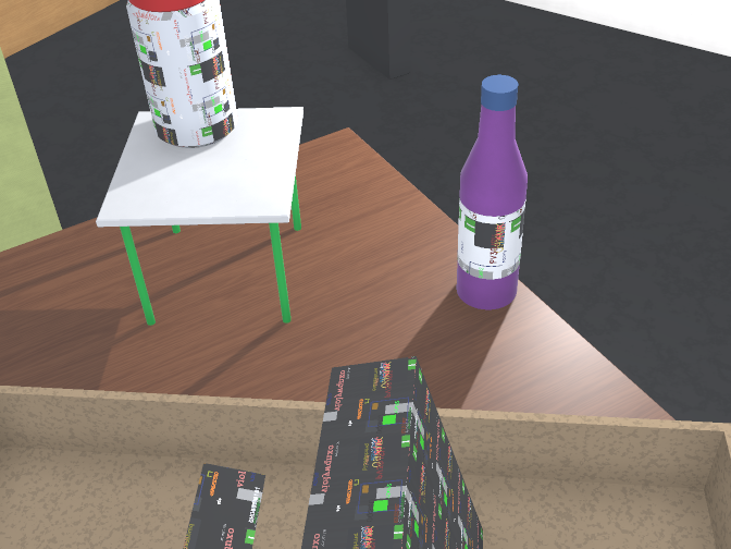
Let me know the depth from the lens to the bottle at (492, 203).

From where the picture was taken, the bottle at (492, 203) is about 79.3 cm away.

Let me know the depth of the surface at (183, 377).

From where the picture was taken, the surface at (183, 377) is about 82.8 cm away.

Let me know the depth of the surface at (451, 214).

From where the picture was taken, the surface at (451, 214) is about 239.2 cm away.

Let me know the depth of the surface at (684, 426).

From where the picture was taken, the surface at (684, 426) is about 67.0 cm away.

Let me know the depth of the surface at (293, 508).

From where the picture was taken, the surface at (293, 508) is about 71.5 cm away.

